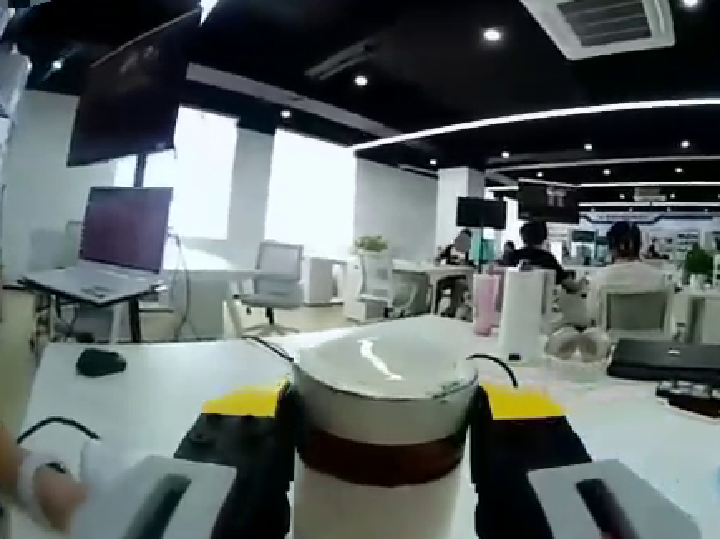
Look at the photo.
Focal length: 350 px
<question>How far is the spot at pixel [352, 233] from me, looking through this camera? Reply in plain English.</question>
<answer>The distance between the lens and the spot at pixel [352, 233] is 551.6 cm.</answer>
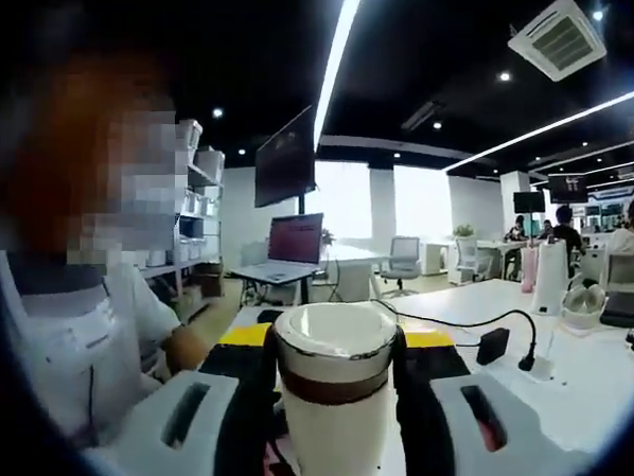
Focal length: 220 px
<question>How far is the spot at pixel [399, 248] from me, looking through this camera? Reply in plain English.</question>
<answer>The distance between the lens and the spot at pixel [399, 248] is 305.8 cm.</answer>
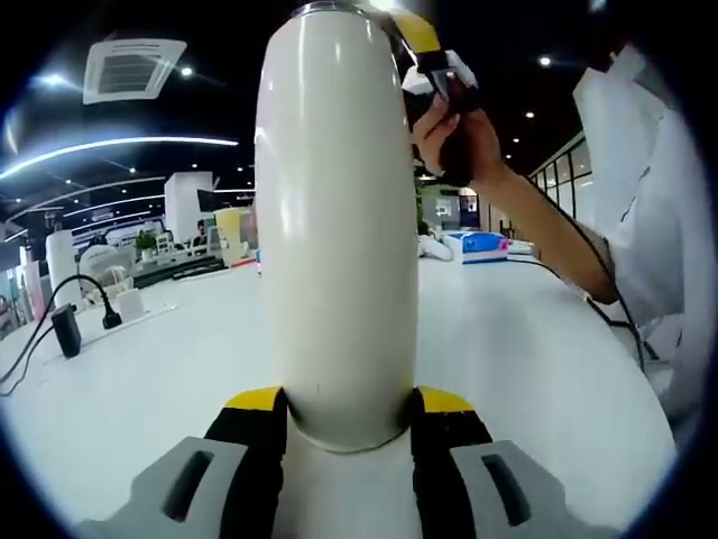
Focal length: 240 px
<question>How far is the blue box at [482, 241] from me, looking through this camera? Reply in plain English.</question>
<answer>The distance between the lens and the blue box at [482, 241] is 47.7 cm.</answer>
